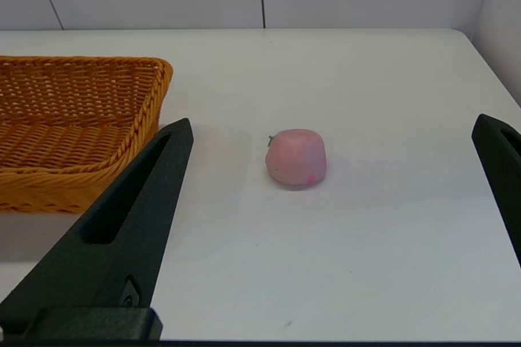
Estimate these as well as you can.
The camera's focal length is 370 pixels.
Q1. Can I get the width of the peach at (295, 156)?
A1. around 0.065 m

